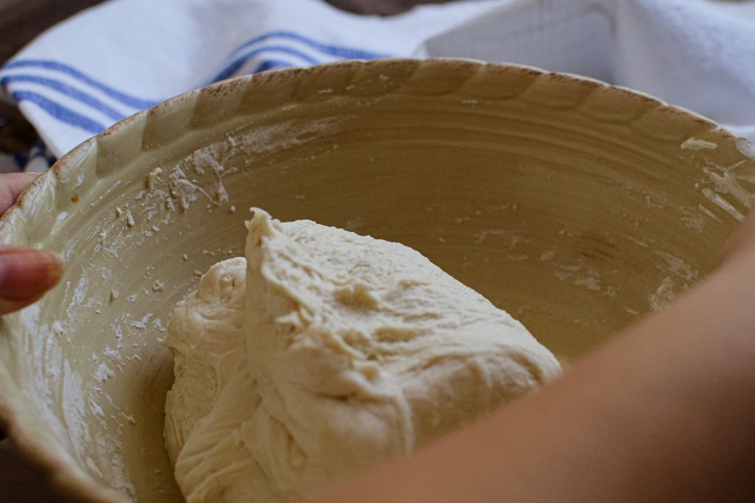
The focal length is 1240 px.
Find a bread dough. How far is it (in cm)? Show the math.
Location: (327, 366)
Endpoints: (168, 411), (504, 313)
Apparent size = sqrt((504 - 168)^2 + (411 - 313)^2) = 350 px
Real size ≈ 14.0 cm
Depth = focal length * real size / apparent size = 1240 * 14.0 / 350 = 49.6 cm
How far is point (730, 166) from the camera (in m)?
0.55
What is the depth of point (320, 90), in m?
0.60
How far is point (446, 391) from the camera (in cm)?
47.9
